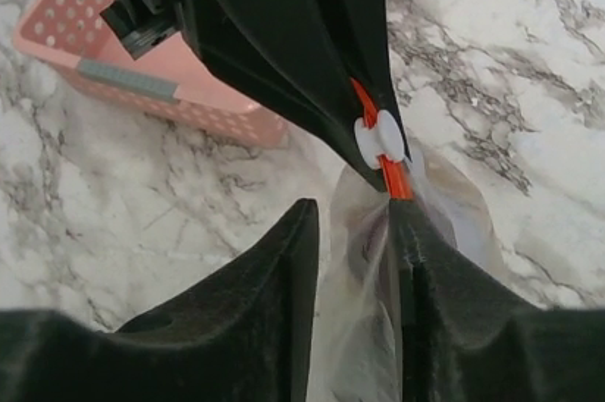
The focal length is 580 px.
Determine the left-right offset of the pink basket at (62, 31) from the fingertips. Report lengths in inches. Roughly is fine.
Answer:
Left 10 in
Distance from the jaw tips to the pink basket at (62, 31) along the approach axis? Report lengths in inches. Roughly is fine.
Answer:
About 11 in
